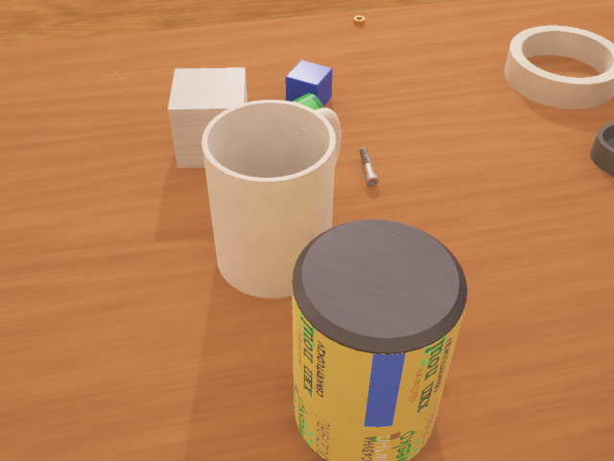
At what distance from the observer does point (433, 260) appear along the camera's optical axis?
29.2cm

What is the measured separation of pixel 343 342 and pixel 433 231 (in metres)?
0.21

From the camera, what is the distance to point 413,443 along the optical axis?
327 millimetres

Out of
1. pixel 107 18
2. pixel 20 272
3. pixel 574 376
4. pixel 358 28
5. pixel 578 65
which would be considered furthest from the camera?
pixel 107 18

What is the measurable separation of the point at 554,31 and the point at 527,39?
28 millimetres

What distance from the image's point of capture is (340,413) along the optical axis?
302mm

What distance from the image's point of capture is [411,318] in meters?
0.27

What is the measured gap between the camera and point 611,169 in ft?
1.64

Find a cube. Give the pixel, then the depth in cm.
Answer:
(309,82), 53.8 cm

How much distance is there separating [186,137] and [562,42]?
1.164ft

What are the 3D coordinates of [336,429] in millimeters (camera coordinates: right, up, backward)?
(13, -91, -313)

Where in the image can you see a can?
(372,338)

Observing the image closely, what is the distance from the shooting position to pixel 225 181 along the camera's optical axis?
36.1 centimetres

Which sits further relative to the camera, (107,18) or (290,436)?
(107,18)

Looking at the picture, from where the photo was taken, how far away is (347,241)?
300 millimetres

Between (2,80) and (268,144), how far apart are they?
0.983 feet

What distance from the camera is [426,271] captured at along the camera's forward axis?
0.945 ft

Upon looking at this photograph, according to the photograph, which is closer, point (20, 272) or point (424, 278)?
point (424, 278)

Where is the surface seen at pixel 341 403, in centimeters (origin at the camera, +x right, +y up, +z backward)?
(1.5, -7.5, -29.6)
